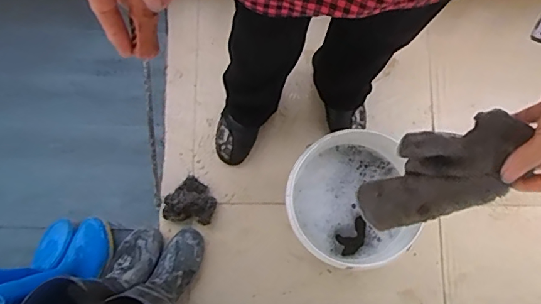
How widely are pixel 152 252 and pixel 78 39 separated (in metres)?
0.618

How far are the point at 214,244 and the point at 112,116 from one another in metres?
0.420

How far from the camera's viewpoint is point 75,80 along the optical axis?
1229mm

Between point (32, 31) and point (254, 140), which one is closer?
point (254, 140)

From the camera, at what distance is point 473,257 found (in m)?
1.184

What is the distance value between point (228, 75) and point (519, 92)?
0.753 metres

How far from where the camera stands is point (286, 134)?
1197 millimetres

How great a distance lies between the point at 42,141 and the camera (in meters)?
1.183

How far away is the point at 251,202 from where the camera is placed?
118.7 centimetres

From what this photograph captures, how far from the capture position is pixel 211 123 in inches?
47.59

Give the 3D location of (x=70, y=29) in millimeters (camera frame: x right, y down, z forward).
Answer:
(-545, -333, 1301)

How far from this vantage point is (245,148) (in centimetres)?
116.4

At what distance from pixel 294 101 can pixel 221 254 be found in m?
0.419

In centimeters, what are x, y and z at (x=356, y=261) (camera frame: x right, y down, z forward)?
(16.9, 21.4, 93.3)

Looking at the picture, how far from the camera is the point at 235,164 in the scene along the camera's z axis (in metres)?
1.171

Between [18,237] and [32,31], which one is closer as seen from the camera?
[18,237]

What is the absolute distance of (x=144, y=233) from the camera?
3.598 feet

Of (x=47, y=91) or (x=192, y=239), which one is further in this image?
(x=47, y=91)

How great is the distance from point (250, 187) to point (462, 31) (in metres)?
0.695

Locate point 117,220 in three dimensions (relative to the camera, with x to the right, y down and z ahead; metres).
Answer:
(-0.377, 0.169, 1.176)

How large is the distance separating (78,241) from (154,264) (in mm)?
185
